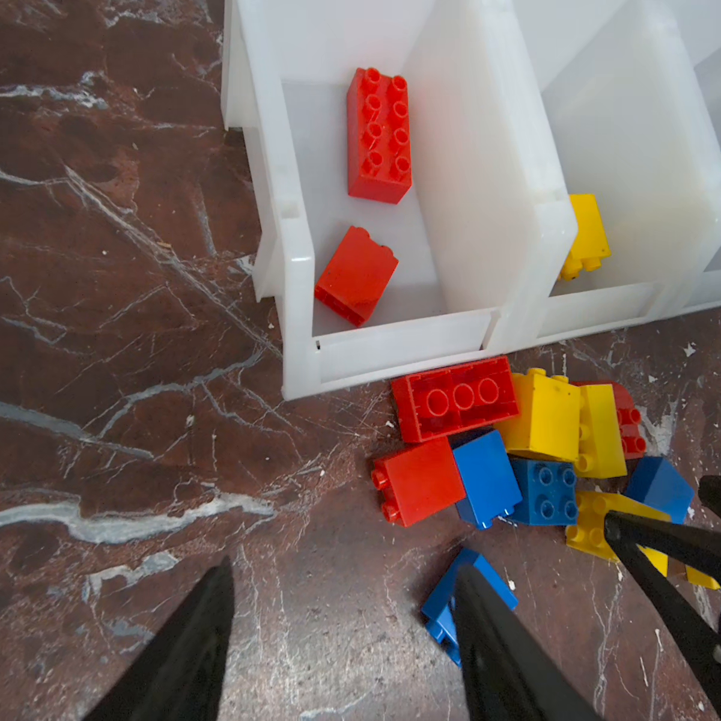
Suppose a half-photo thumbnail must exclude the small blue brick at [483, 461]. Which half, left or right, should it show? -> Left.
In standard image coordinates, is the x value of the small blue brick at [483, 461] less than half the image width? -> No.
